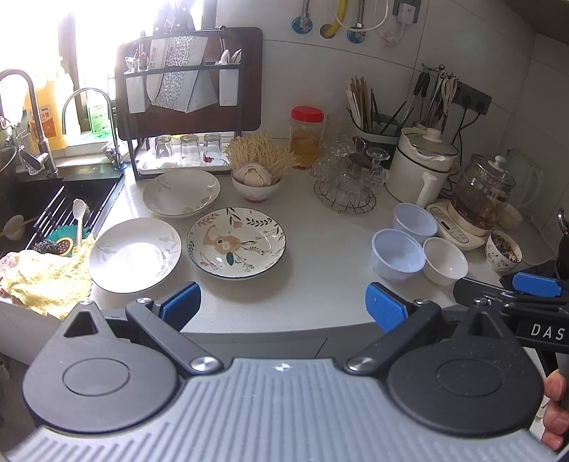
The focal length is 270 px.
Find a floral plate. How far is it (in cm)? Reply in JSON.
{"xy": [238, 242], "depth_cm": 50.5}
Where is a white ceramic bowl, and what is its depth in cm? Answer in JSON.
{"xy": [398, 255], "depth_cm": 53.5}
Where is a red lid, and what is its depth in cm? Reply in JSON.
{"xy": [301, 113], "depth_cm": 68.1}
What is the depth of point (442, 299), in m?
0.456
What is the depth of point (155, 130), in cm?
64.1
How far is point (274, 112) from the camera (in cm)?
74.5
